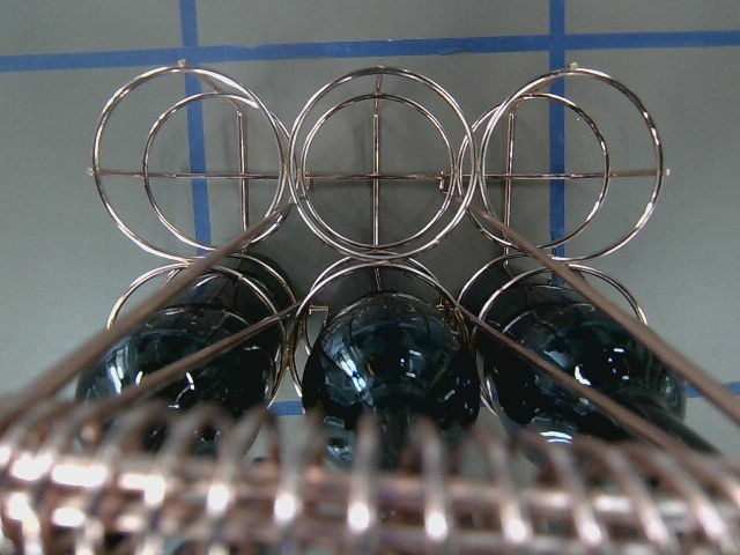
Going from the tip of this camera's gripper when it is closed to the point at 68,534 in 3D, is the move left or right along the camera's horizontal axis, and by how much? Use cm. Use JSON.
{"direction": "left", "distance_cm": 8.3}

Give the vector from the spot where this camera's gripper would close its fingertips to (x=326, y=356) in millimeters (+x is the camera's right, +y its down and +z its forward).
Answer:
(-30, -28, 47)

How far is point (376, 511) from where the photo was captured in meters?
0.117

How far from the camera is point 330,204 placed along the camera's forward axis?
357 millimetres

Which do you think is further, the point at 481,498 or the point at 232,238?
the point at 232,238

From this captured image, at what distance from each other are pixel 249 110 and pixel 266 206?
63mm

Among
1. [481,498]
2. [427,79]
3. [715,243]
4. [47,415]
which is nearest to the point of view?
[481,498]

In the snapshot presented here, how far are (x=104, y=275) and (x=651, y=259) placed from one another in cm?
37.2

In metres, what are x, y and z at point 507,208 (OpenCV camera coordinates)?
(0.087, -0.044, 0.357)

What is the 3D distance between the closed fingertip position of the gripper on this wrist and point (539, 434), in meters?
0.069

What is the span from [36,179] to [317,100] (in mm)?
194

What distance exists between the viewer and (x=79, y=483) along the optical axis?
0.125 m

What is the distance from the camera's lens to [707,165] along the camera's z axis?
0.358 meters

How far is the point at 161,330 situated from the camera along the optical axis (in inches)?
8.17

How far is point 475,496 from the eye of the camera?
0.129 meters

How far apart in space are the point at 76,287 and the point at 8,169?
3.47 inches

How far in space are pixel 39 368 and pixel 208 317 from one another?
21.4 cm

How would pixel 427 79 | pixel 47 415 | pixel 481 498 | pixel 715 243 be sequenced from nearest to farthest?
pixel 481 498 < pixel 47 415 < pixel 427 79 < pixel 715 243

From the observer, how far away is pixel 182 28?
1.117 feet

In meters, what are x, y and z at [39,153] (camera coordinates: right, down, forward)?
(-0.221, -0.079, 0.349)

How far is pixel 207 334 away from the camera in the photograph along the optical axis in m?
0.219

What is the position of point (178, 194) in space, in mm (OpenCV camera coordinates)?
(-131, -53, 354)

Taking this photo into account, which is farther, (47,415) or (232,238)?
(232,238)

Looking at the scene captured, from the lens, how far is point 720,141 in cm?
35.6

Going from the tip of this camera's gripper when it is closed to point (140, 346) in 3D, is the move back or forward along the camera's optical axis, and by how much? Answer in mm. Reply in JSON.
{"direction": "forward", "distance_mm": 40}
